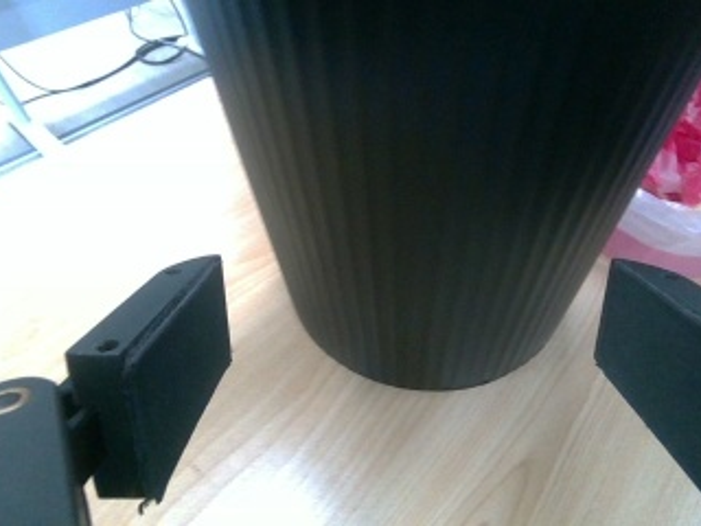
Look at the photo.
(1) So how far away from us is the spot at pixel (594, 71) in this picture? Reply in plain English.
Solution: The estimated depth of the spot at pixel (594, 71) from the camera is 129 mm.
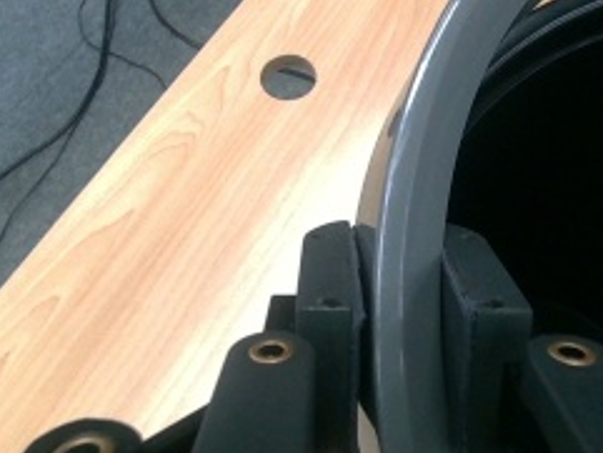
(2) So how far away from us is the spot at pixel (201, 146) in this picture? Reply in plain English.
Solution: The estimated depth of the spot at pixel (201, 146) from the camera is 456 mm.
